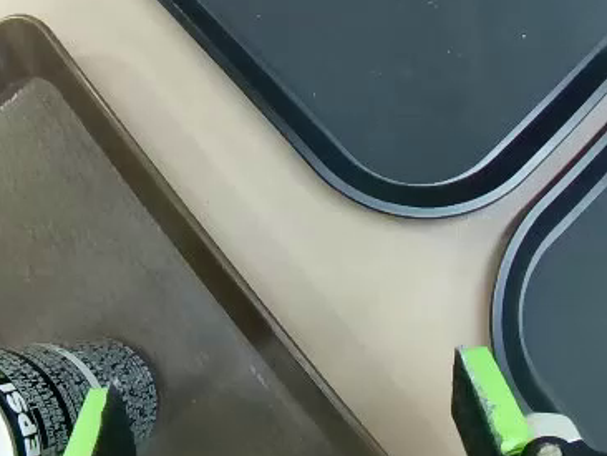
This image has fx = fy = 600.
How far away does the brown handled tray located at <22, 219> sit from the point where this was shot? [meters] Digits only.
0.257
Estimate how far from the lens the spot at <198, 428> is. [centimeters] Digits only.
24.2
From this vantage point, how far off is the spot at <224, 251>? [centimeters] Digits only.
24.8
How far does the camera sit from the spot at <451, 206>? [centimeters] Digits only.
23.9
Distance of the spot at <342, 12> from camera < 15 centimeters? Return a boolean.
false
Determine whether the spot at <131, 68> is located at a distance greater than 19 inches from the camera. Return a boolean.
false
